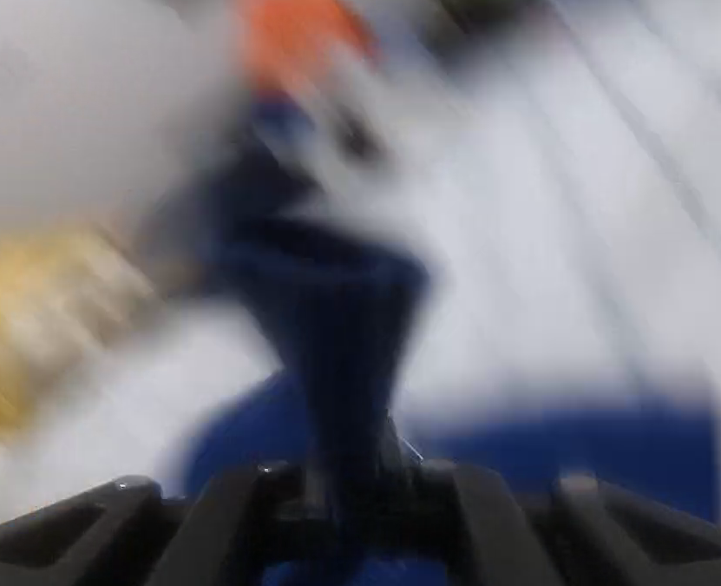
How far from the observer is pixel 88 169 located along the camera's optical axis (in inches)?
81.49

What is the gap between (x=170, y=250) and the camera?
2.792ft

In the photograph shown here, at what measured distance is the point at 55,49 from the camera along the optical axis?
1930 mm

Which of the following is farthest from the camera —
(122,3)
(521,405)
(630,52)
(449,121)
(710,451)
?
(122,3)

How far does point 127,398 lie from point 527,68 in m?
0.546

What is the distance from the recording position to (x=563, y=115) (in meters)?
0.489

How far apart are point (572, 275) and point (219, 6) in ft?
6.831

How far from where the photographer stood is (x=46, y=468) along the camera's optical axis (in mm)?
659

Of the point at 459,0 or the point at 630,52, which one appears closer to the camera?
the point at 630,52

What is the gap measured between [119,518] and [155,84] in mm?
2241

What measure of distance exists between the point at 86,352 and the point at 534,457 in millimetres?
690

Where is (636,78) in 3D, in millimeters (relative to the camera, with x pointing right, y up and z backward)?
(214, 165, -450)

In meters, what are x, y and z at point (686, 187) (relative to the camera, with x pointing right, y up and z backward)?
(0.182, 0.058, -0.325)

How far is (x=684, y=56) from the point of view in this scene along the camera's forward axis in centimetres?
42.0

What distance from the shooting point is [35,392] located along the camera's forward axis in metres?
0.854

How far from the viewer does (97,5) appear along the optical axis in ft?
6.349

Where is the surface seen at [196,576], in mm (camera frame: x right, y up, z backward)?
(-18, -31, -64)

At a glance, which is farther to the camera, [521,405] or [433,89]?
[433,89]

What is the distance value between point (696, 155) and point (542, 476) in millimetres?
215

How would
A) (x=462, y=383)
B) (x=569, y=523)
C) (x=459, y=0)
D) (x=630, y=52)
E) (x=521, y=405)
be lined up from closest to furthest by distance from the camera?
(x=569, y=523) → (x=521, y=405) → (x=462, y=383) → (x=630, y=52) → (x=459, y=0)

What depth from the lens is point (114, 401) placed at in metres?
0.680

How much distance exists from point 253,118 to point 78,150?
1243 millimetres

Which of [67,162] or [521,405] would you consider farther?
[67,162]
